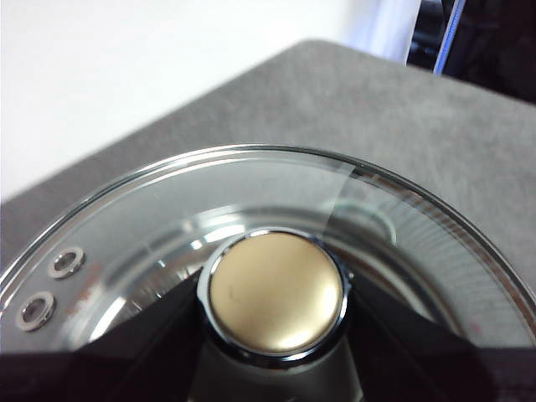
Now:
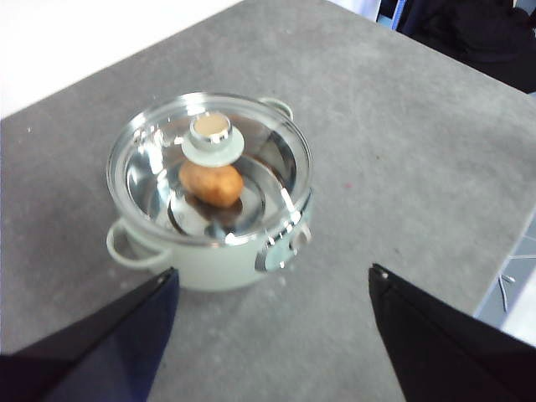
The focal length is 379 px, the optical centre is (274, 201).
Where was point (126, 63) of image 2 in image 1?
[117, 147]
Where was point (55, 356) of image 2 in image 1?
on the gripper
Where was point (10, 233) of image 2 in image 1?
out of view
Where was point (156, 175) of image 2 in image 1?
hidden
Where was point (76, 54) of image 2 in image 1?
[46, 141]
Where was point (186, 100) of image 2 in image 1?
[207, 219]
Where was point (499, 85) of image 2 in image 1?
out of view
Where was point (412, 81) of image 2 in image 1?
[512, 145]
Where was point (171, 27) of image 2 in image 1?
[177, 97]
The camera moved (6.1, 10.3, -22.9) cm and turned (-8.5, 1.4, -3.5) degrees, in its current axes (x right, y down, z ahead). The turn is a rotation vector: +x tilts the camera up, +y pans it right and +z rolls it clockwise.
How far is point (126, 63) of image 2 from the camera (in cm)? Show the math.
Match in image 1: (117, 147)
Lens distortion: small
Corrected for the turn = (117, 147) rotated by (8.5, -1.4, 3.5) degrees = (106, 77)
Disparity in x = 106 - 126 = -20 px
Pixels from centre = 106 - 274 = -168 px
Depth = (focal length * move right - pixels from centre * move ahead) / disparity = (379 * 6.1 - (-168) * (-22.9)) / (-20) = (2311.9 - 3847.2) / (-20) = -1535.3 / (-20) = 76.8 cm
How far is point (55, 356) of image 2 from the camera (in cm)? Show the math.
Match in image 1: it moves with the camera, so can't triangulate
Estimated depth: about 7.4 cm
